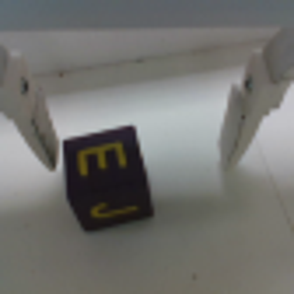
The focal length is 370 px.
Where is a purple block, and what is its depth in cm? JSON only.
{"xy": [110, 180], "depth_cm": 15.0}
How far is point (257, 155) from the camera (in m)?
0.19
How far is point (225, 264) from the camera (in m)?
0.16
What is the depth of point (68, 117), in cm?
21.6
